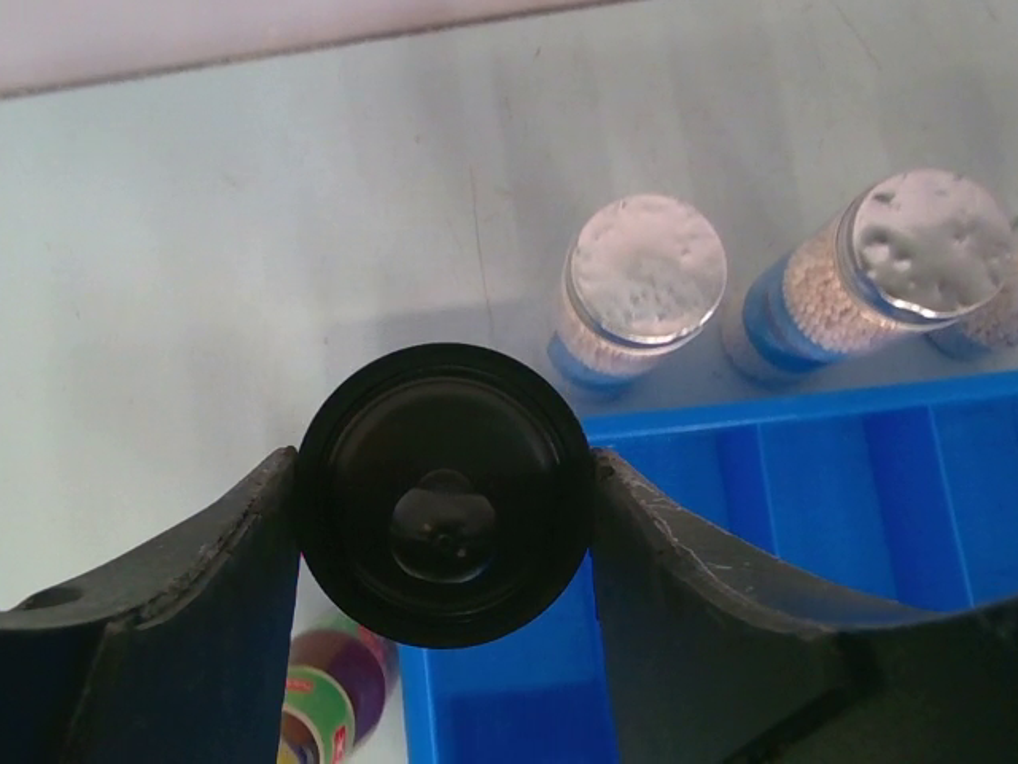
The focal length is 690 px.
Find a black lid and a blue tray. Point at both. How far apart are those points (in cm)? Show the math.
Black lid: at (441, 508), depth ≈ 13.0 cm
Blue tray: at (932, 492), depth ≈ 32.2 cm
Offset in the image plane ≈ 23.1 cm
Depth offset = 32.2 − 13.0 = 19.2 cm
Straight-line distance = √(offset in the image plane² + depth offset²) = √(23.1² + 19.2²) = 30.0 cm
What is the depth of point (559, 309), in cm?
29.1
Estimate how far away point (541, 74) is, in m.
0.42
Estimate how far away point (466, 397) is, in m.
0.14
